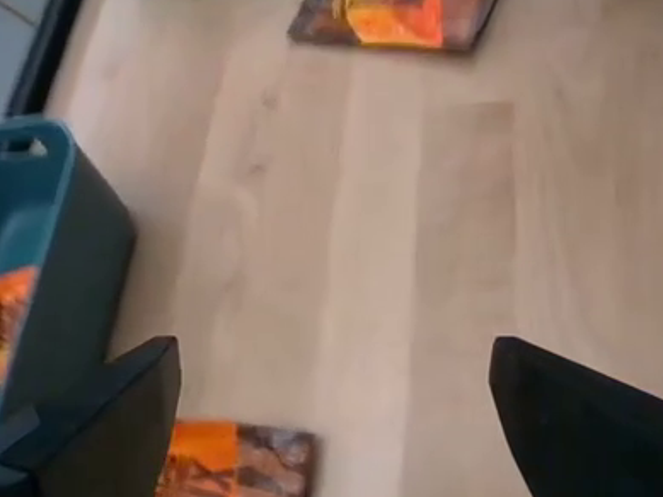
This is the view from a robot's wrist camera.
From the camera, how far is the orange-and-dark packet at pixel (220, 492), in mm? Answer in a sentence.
Measured from the camera, the orange-and-dark packet at pixel (220, 492) is 251 millimeters away.
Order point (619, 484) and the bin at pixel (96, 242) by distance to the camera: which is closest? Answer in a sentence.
In the depth comparison of point (619, 484) and the bin at pixel (96, 242), the closer one is point (619, 484).
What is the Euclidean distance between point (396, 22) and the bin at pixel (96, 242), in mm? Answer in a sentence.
The estimated distance from the bin at pixel (96, 242) to point (396, 22) is 221 millimeters.
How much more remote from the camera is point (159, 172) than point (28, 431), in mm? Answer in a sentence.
Along the depth axis, point (159, 172) lies beyond point (28, 431) by 300 millimeters.
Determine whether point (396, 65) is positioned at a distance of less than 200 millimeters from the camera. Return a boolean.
False
